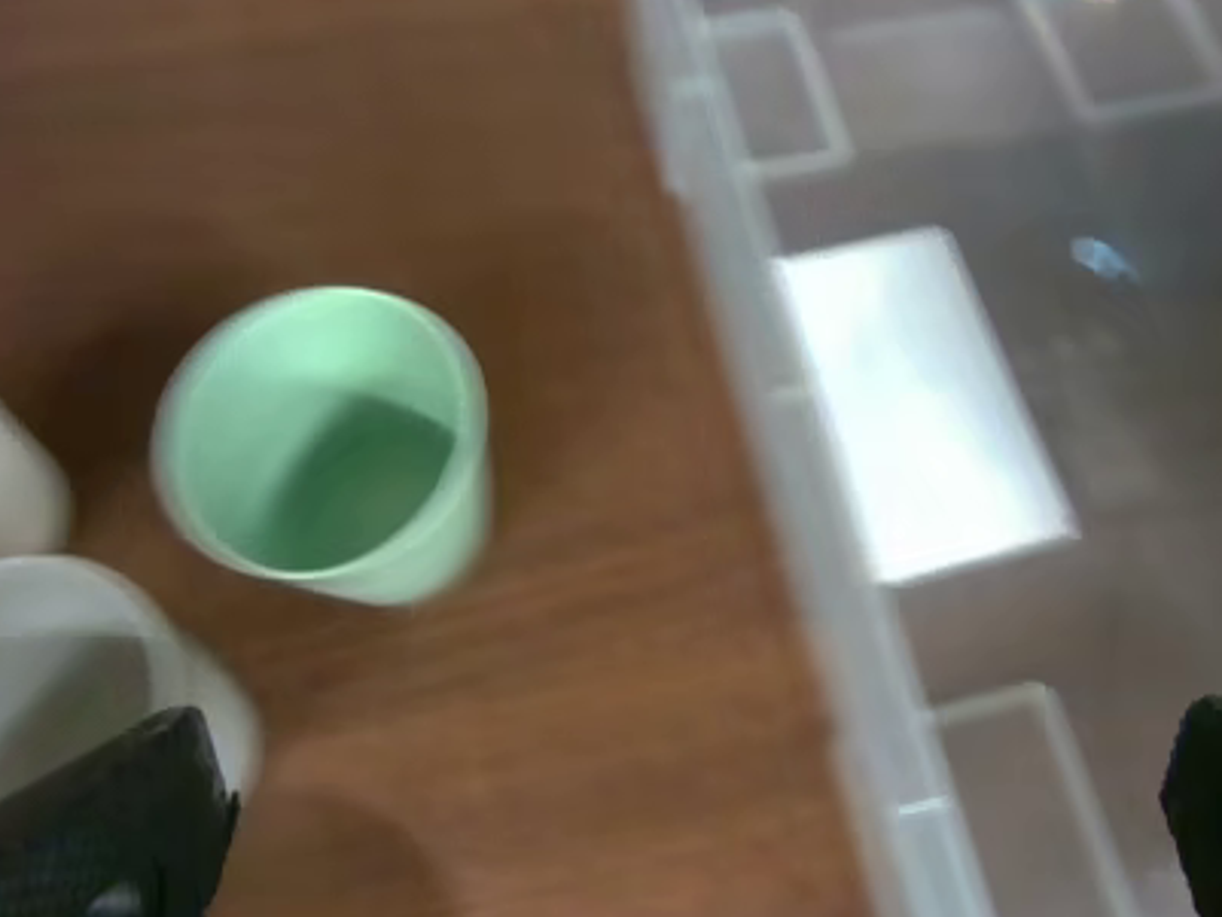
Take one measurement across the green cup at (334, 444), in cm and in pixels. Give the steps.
True span ~ 7.9 cm
Edge pixels: (153, 444), (483, 444)
Span in pixels = 483 - 153 = 330 px
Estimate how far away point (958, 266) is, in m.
0.37
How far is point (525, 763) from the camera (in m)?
0.30
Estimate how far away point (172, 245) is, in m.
0.36
